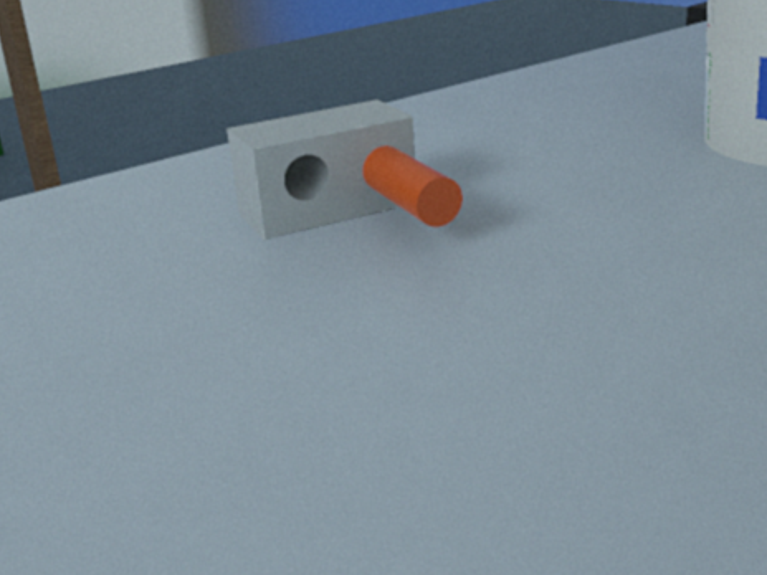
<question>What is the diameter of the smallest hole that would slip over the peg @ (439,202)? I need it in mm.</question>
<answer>21 mm</answer>
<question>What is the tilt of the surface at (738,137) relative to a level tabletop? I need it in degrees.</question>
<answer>88°</answer>
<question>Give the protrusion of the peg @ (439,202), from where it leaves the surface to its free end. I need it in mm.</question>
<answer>52 mm</answer>
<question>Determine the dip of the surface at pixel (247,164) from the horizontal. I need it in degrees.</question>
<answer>89°</answer>
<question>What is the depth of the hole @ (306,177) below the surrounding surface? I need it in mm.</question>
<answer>32 mm</answer>
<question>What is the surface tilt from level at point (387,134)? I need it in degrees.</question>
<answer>90°</answer>
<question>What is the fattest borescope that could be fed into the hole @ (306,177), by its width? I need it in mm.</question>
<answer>21 mm</answer>
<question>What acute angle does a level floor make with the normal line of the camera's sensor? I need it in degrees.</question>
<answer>26°</answer>
